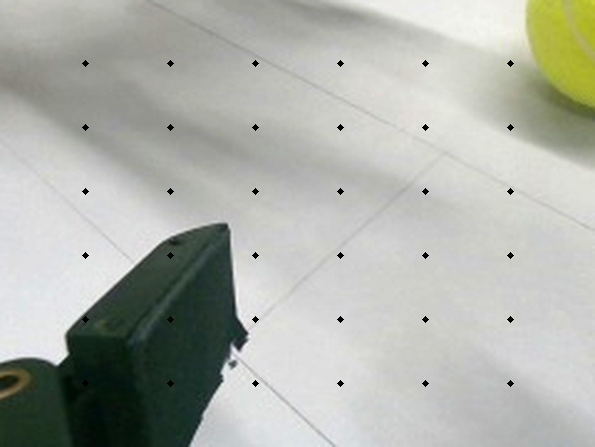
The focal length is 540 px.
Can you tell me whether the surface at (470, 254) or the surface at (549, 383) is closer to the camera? the surface at (549, 383)
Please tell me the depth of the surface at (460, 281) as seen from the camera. 0.142 meters
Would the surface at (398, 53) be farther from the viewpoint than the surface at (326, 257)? yes
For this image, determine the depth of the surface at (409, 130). 0.185 meters
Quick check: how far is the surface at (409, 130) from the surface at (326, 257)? 0.060 meters
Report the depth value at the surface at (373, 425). 0.122 meters
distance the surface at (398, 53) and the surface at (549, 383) 0.145 meters
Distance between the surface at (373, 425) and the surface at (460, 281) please 0.046 meters
